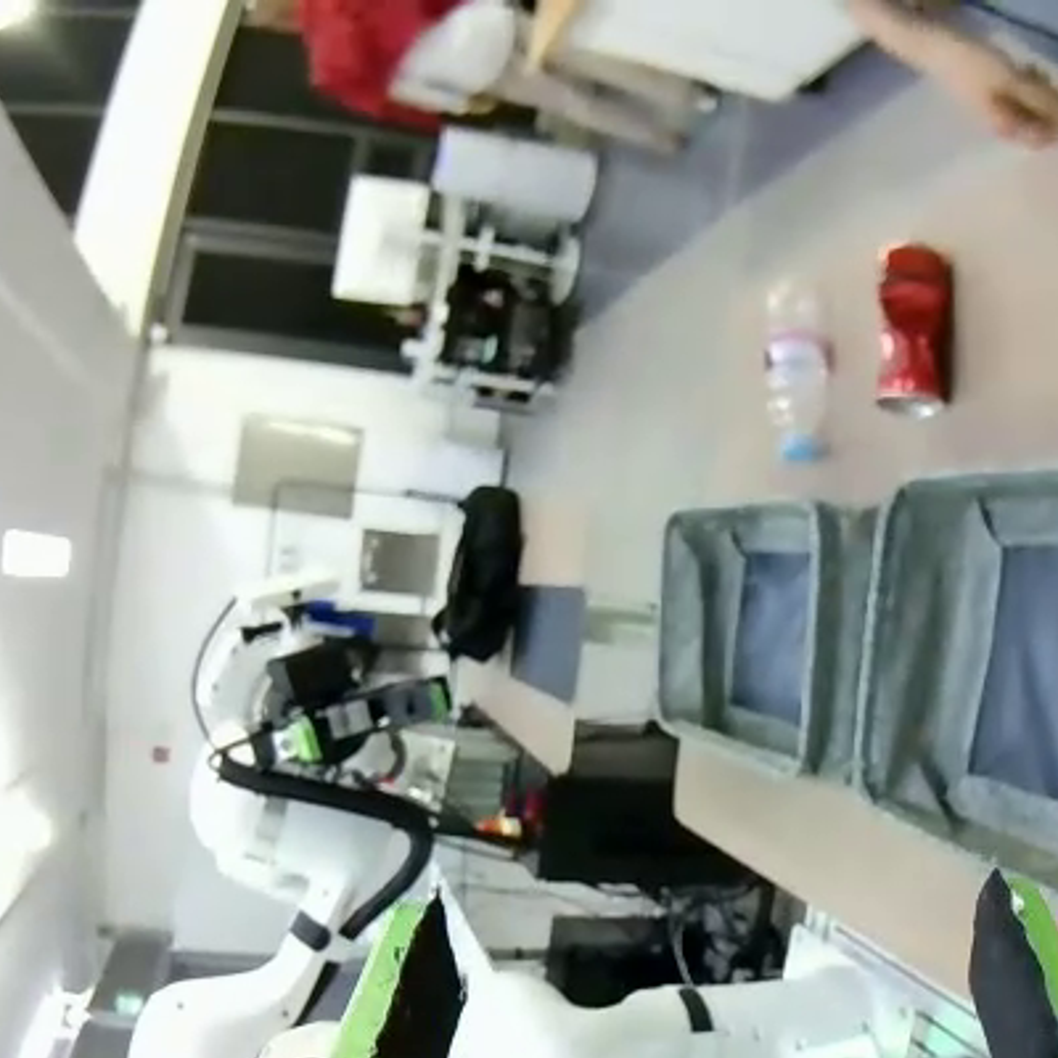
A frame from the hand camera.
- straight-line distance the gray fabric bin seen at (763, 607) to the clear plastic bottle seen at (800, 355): 243 mm
